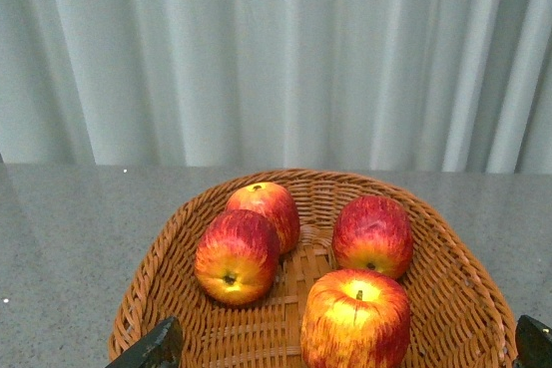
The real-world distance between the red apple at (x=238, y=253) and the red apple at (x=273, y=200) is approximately 3.2 inches.
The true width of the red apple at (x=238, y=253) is 2.5 inches.
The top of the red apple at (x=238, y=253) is 3.3 inches above the table.
